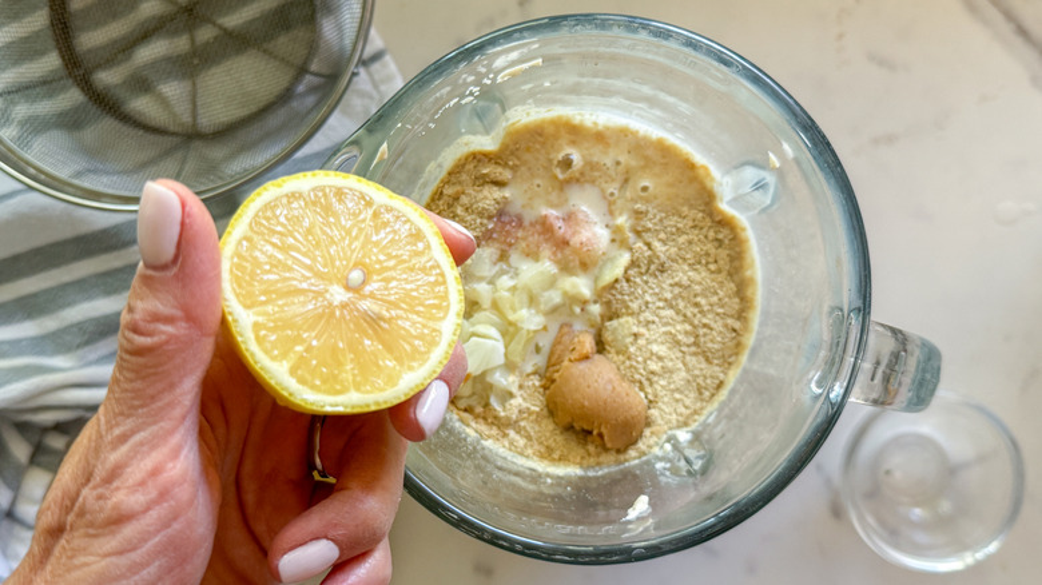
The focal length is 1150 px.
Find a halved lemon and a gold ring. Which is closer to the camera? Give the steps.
Halved lemon: at (338, 294), depth: about 25.3 cm
Gold ring: at (314, 452), depth: about 29.6 cm
Depths: 25.3 < 29.6
Closer to the camera: halved lemon
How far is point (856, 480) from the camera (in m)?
0.36
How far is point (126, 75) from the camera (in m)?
0.37
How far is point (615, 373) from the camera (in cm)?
33.5
